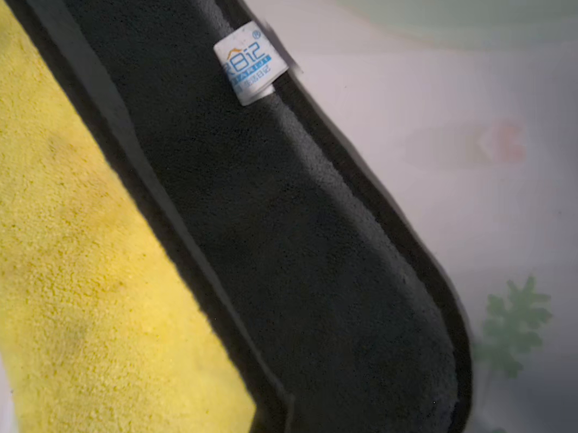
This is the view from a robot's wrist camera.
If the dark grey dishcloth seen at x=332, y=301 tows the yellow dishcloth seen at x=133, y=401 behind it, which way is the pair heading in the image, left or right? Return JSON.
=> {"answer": "right"}
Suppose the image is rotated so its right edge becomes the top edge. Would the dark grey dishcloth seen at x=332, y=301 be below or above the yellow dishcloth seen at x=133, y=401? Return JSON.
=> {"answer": "above"}
